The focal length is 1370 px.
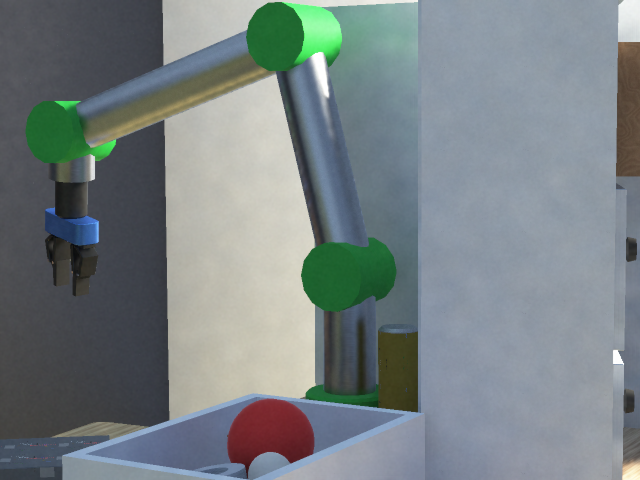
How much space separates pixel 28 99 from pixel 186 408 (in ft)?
4.389

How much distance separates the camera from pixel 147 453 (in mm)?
1265

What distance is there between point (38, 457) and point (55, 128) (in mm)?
810

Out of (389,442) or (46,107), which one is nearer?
(389,442)

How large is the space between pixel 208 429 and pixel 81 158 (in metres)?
0.784

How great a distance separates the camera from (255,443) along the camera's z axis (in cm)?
124.7

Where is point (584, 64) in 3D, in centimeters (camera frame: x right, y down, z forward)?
(25.0, -16.6, 129.8)

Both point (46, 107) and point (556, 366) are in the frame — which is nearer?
point (556, 366)

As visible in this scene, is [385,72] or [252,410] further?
[385,72]

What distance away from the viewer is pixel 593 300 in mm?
1317

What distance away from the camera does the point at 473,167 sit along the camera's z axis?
1.321m

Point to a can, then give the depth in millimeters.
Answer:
(398,367), 1771 millimeters

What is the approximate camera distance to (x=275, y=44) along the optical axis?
1829 mm

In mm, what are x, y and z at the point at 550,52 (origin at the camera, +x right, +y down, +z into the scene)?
(218, -177, 1301)

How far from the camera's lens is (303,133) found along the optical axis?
1.836 m

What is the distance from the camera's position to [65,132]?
6.528 feet

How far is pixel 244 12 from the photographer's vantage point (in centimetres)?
488.6

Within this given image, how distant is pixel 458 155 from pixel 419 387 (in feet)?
0.759
